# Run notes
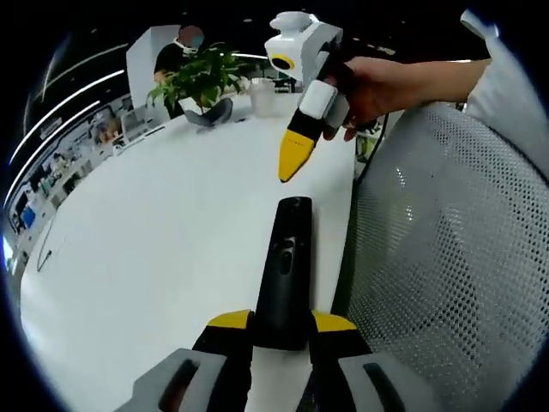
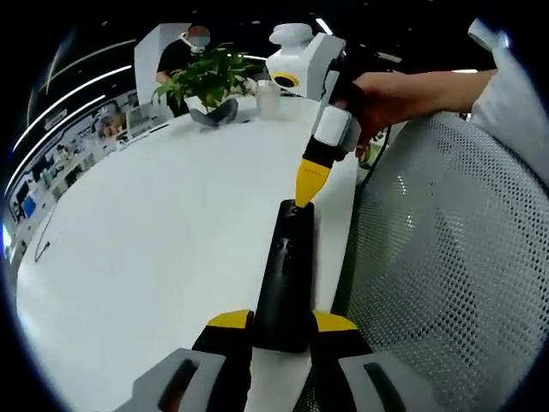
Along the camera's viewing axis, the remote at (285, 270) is 13 centimetres out.
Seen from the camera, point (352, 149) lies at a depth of 15 centimetres.
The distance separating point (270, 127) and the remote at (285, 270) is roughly 47 centimetres.
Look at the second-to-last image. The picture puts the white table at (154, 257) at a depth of 17 centimetres.
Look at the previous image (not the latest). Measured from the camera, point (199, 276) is 15 centimetres away.
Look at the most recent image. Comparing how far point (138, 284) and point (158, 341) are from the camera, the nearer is point (158, 341).
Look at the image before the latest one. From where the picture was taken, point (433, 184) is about 11 centimetres away.
